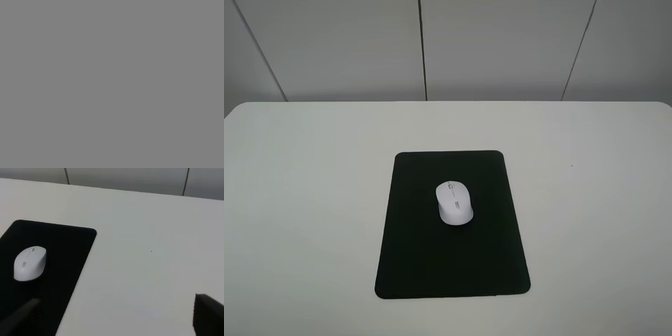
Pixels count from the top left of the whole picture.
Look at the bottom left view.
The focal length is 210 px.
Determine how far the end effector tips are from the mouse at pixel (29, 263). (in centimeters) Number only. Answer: 36.8
